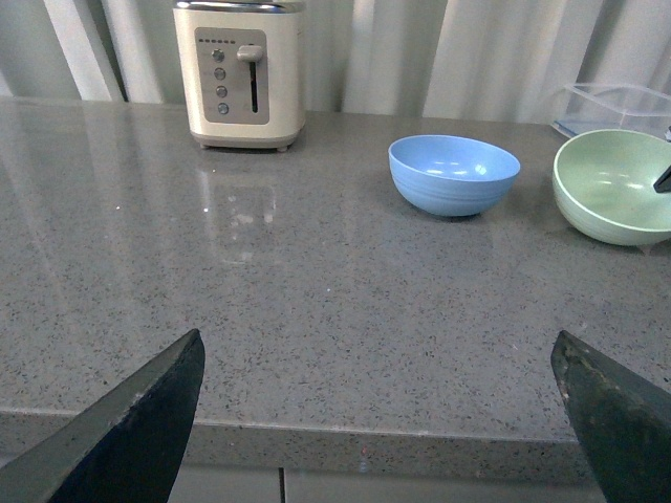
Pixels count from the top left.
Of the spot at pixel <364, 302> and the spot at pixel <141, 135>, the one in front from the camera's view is the spot at pixel <364, 302>.
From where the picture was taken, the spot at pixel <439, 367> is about 10 inches away.
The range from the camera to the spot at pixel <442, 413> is 9 inches.
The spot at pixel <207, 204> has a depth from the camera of 17 inches.
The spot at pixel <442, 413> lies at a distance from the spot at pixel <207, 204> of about 13 inches.
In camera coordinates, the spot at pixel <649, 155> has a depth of 17 inches.
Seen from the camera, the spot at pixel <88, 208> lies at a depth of 17 inches.
